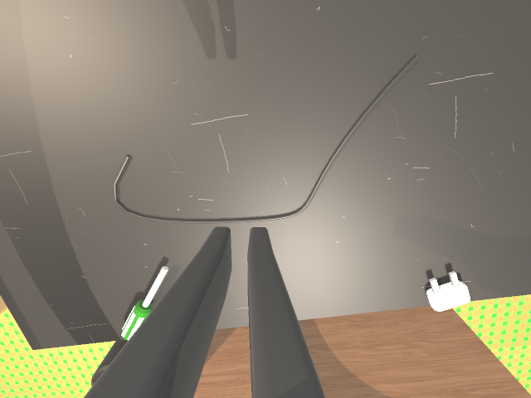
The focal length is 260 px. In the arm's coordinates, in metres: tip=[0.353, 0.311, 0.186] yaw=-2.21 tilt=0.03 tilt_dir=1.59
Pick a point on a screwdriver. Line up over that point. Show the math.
Screwdriver: pixel (142, 308)
Going straight down, the gripper lands at: (257, 170)
Error right in the image ≈ -0.137 m
Error up in the image ≈ -0.166 m
Image right, in the arm's axes = (cos(yaw), sin(yaw)) = (cos(-2.21), sin(-2.21)) = (-0.597, -0.803)
Image up, in the arm's axes = (-sin(yaw), cos(yaw)) = (0.803, -0.597)
Move = error right × image right + error up × image up = -0.137 × (-0.597, -0.803) + (-0.166) × (0.803, -0.597) = (-0.052, 0.209) m
Target = tip + move = (0.353, 0.311) + (-0.052, 0.209) = (0.301, 0.520) m
Length of the move = √((-0.052)² + 0.209²) = 0.215 m
Lined up already (within 0.02 m)? 0.215 ≥ 0.02, so no
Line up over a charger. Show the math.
Charger: pixel (447, 293)
Going straight down, the gripper lands at: (257, 170)
Error right in the image ≈ 0.216 m
Error up in the image ≈ -0.138 m
Image right, in the arm's axes = (cos(yaw), sin(yaw)) = (cos(-2.21), sin(-2.21)) = (-0.597, -0.803)
Image up, in the arm's axes = (-sin(yaw), cos(yaw)) = (0.803, -0.597)
Move = error right × image right + error up × image up = 0.216 × (-0.597, -0.803) + (-0.138) × (0.803, -0.597) = (-0.240, -0.091) m
Target = tip + move = (0.353, 0.311) + (-0.240, -0.091) = (0.113, 0.220) m
Length of the move = √((-0.240)² + (-0.091)²) = 0.257 m
Lined up already (within 0.02 m)? 0.257 ≥ 0.02, so no
